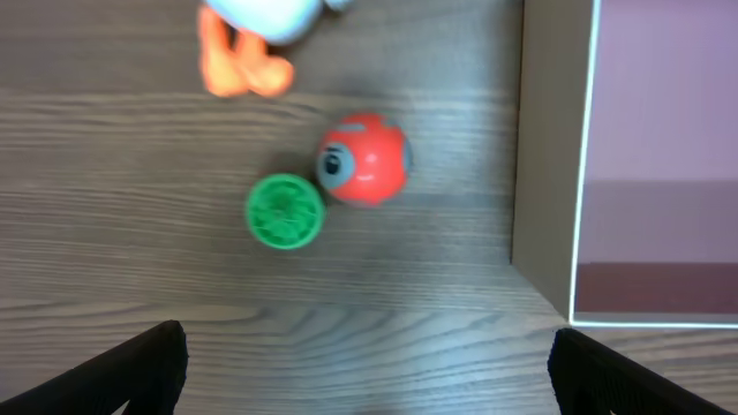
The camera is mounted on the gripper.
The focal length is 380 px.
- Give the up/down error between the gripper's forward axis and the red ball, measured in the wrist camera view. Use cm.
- 0.4 centimetres up
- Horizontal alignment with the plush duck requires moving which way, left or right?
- left
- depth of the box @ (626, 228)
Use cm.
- 26.5 centimetres
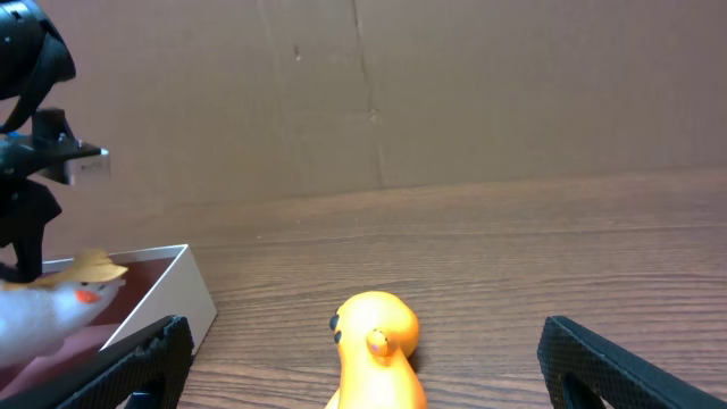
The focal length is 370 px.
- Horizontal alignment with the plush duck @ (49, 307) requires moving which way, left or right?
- left
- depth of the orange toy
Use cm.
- 27.7 centimetres
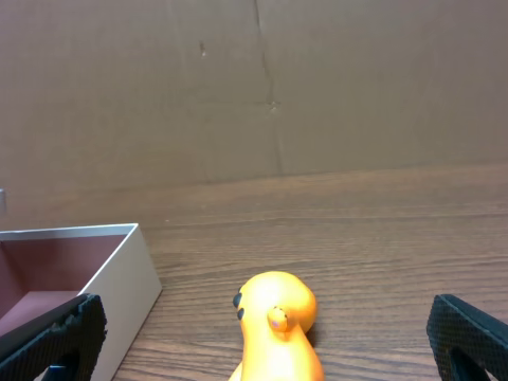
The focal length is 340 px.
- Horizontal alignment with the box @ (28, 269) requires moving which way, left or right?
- left
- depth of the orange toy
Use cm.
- 27.7 centimetres
